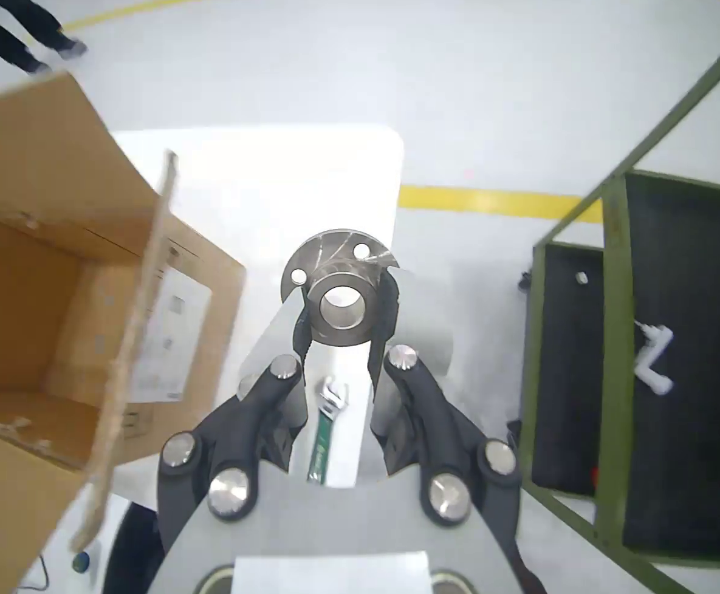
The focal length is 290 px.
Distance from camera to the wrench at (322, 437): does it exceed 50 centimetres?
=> no
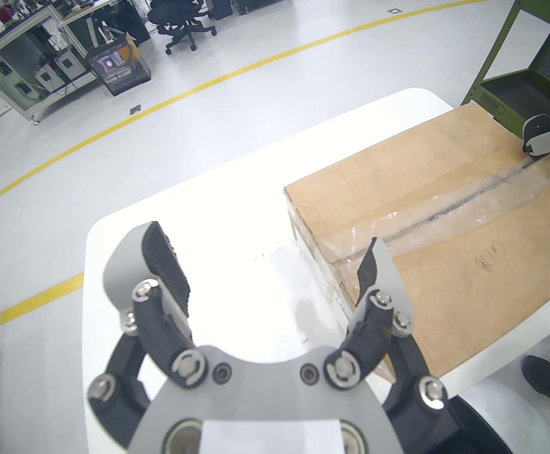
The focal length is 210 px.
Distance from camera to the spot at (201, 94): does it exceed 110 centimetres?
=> yes
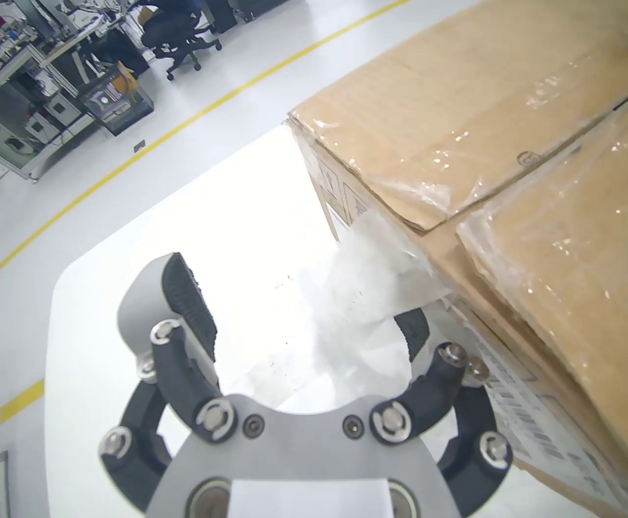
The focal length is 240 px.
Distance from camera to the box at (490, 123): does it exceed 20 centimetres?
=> no
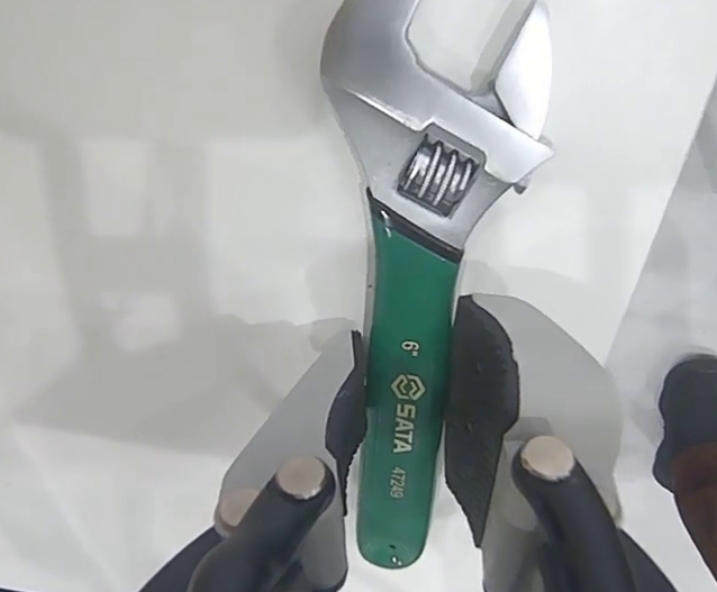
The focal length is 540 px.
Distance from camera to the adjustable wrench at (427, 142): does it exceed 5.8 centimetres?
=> yes
